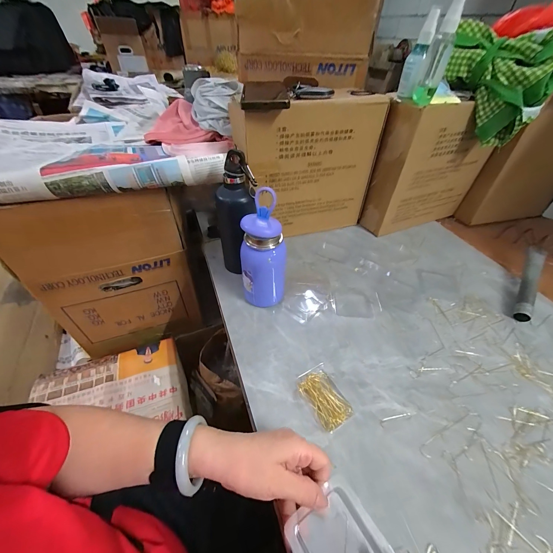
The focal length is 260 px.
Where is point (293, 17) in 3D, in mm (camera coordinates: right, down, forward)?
(37, -578, 569)

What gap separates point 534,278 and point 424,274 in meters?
0.18

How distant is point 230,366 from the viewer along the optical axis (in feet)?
2.40

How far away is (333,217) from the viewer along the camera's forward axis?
2.063 feet

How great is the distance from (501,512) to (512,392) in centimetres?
16.1

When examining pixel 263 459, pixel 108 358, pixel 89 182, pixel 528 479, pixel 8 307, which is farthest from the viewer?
pixel 8 307

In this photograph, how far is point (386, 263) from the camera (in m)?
0.56

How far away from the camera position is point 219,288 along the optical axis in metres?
0.52

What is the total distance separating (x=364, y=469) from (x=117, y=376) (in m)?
0.61

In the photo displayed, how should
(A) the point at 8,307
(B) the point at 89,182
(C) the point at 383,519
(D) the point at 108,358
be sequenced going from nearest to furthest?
1. (C) the point at 383,519
2. (B) the point at 89,182
3. (D) the point at 108,358
4. (A) the point at 8,307

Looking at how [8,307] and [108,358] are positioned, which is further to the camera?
[8,307]

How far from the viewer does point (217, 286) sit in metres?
0.52

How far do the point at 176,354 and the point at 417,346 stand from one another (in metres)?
0.59

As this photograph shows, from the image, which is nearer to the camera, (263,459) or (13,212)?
(263,459)

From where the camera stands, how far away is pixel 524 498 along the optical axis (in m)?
0.28

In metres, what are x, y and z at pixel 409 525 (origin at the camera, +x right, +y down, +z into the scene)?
(0.137, 0.256, 0.263)

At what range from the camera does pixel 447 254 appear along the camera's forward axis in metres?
0.59

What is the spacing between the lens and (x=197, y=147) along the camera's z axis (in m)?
0.51

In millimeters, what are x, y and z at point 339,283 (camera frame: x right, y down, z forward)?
(124, 14, 506)

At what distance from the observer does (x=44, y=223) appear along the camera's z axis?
463mm

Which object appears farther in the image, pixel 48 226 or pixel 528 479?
pixel 48 226

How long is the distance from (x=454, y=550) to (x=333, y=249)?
1.569 ft

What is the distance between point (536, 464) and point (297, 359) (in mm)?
307
